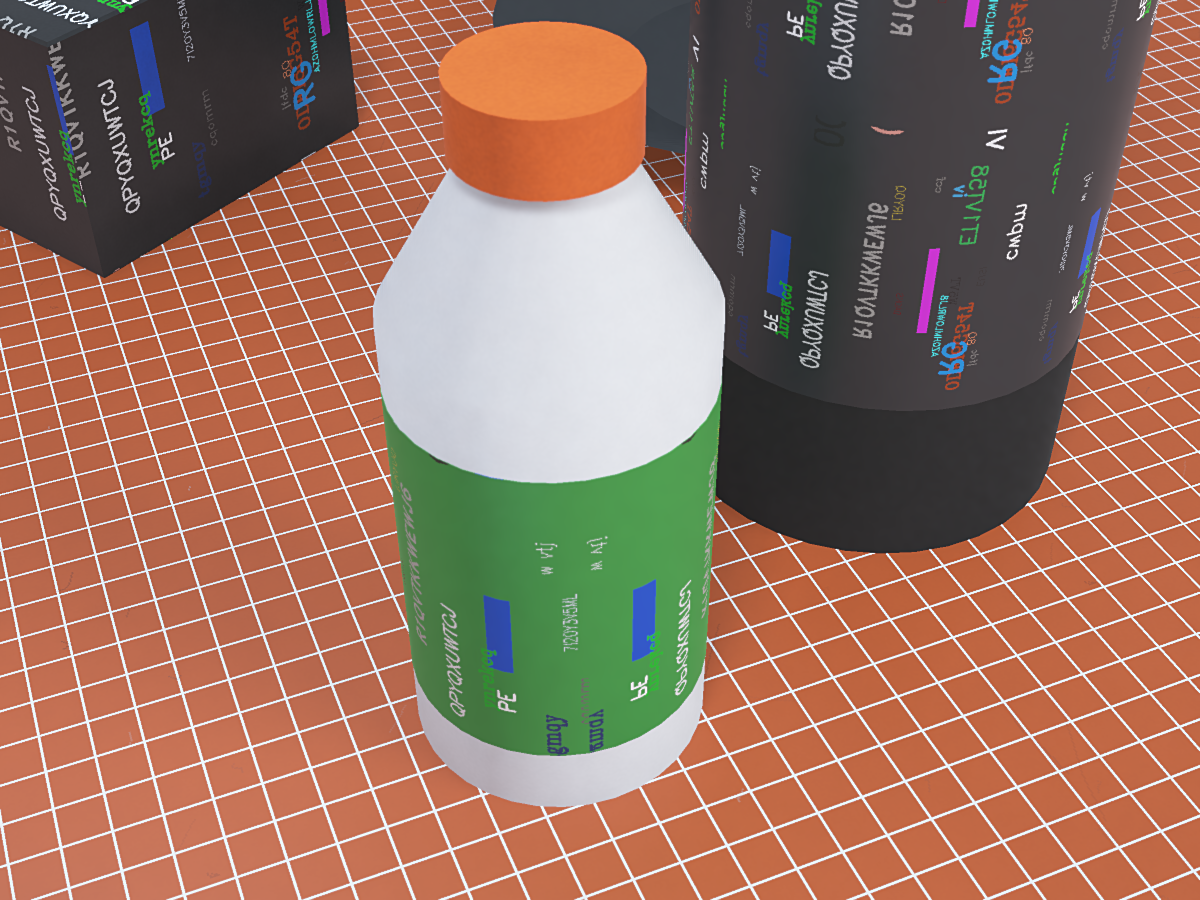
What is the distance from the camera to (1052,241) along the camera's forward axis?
0.31 m

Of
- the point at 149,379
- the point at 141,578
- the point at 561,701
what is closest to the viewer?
the point at 561,701

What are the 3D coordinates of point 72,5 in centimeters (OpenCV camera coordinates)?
(-13.1, -11.0, 40.2)

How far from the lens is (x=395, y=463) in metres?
0.27

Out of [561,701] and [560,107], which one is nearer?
[560,107]

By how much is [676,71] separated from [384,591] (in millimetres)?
234

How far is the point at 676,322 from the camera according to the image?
246 mm

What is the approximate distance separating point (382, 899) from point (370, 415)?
0.14 m

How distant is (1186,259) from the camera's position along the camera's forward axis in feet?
1.43

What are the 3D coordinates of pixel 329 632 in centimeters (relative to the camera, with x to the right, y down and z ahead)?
(-5.6, 3.8, 33.5)

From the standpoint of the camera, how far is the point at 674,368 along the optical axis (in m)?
0.24

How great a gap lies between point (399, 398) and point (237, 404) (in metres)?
0.15

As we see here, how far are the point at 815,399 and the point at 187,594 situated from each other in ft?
0.45

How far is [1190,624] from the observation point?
0.34 m

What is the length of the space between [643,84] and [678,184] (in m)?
0.24

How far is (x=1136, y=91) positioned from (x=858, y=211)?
0.198 ft

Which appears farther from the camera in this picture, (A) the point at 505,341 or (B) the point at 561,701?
(B) the point at 561,701

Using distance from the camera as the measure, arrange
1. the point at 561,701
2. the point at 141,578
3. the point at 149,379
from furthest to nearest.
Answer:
1. the point at 149,379
2. the point at 141,578
3. the point at 561,701

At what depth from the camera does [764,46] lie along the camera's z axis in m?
0.29

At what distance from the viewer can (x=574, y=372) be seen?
0.24 meters

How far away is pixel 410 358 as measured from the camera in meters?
0.25

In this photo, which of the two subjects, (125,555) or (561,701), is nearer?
(561,701)

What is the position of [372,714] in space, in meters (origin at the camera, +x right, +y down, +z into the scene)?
(-0.045, 0.052, 0.318)
